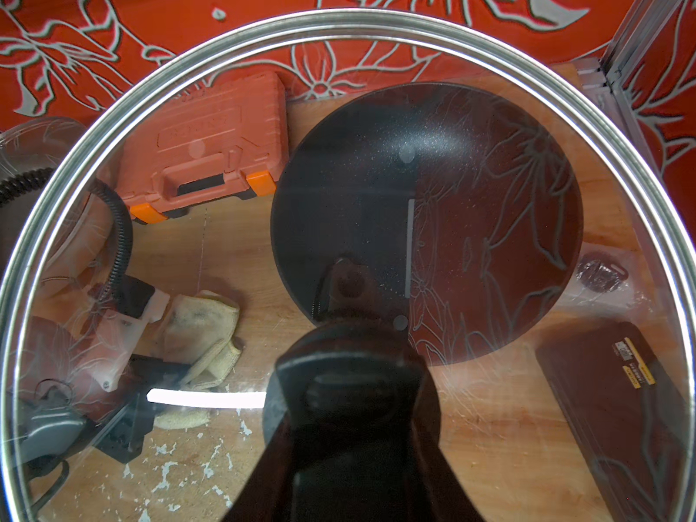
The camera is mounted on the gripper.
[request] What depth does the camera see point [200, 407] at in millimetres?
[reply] Roughly 348 millimetres.
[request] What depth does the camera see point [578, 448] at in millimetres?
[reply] Roughly 273 millimetres.
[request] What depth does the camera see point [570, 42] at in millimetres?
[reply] Roughly 426 millimetres.
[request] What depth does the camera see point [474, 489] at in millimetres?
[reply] Roughly 278 millimetres.
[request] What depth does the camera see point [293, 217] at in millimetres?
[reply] Roughly 337 millimetres.
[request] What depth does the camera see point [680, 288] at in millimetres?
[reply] Roughly 113 millimetres.
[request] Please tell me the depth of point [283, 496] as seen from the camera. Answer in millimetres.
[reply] Roughly 73 millimetres.
